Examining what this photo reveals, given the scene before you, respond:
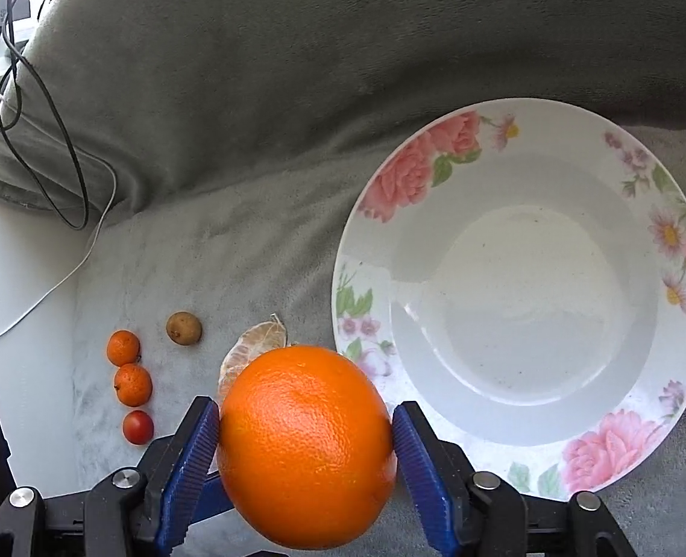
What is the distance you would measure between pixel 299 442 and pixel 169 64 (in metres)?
0.211

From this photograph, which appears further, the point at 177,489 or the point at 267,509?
the point at 267,509

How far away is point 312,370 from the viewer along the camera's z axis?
0.115 meters

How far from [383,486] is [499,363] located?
0.087 meters

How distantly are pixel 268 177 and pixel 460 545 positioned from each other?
25.9 cm

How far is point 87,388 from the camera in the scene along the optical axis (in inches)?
14.85

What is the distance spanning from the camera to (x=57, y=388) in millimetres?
395

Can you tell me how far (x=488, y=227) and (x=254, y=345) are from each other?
153 millimetres

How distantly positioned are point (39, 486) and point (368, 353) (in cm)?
54.3

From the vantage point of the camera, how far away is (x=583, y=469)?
0.114 metres

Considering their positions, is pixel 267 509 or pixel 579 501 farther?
pixel 267 509

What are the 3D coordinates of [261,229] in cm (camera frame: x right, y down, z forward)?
(-5.7, -3.5, 25.9)

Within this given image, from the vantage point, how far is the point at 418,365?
173 millimetres

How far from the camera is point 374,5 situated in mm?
137

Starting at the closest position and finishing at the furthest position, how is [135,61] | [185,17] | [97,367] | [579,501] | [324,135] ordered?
[579,501], [185,17], [135,61], [324,135], [97,367]

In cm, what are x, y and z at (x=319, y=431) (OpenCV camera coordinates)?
(-0.6, 4.4, 10.2)

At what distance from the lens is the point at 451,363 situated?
17.1 centimetres

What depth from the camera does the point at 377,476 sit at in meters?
0.104

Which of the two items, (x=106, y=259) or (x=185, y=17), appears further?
(x=106, y=259)

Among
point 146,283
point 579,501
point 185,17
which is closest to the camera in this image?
point 579,501

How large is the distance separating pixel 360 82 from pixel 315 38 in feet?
0.135

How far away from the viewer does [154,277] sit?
0.322 meters

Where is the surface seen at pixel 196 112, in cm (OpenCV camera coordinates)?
(-10.0, -12.0, 22.9)
